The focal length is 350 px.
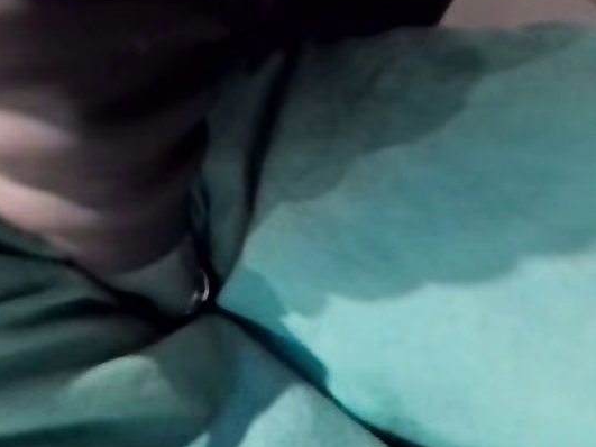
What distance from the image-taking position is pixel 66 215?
0.228ft

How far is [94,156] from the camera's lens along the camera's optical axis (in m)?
0.063

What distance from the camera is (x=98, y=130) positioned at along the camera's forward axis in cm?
6.0

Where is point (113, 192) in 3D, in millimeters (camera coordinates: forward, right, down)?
(69, -36, -6)

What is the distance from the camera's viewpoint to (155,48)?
57 mm

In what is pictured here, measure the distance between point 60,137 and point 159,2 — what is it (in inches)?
1.06

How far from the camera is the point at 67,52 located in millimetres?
51

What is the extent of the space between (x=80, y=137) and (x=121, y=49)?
0.016 meters

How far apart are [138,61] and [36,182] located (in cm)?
3.0

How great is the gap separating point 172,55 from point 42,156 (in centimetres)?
2.8

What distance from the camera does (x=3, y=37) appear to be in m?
0.047

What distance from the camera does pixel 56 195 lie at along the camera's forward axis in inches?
2.65

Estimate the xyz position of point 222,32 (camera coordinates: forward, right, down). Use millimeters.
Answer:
(63, -13, -33)

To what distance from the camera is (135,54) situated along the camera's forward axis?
56mm

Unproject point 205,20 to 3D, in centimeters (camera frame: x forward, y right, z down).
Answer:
(6.0, -1.5, -3.3)

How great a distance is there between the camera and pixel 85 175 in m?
0.065
